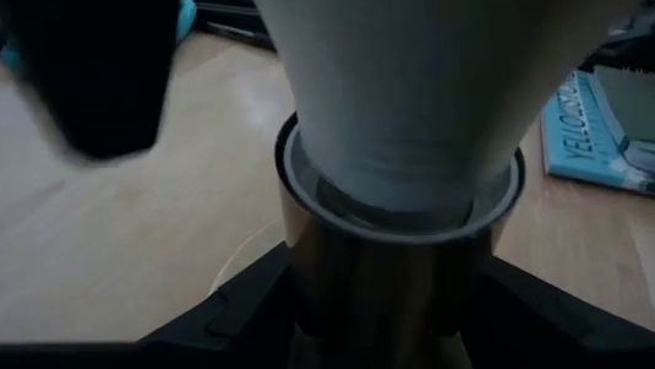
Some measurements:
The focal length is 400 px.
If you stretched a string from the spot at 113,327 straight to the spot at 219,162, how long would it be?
Approx. 9.8 centimeters.
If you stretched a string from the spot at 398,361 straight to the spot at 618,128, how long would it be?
Approx. 19.7 centimeters.
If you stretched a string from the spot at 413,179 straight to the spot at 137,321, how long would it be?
Approx. 11.2 centimeters.
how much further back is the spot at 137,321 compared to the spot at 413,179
Approx. 6.9 centimeters.
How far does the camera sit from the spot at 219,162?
Approx. 20.7 centimeters.
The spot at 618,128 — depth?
Approx. 20.6 centimeters.
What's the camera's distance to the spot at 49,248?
Approx. 15.8 centimeters.
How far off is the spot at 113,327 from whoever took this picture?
Approx. 12.9 centimeters.
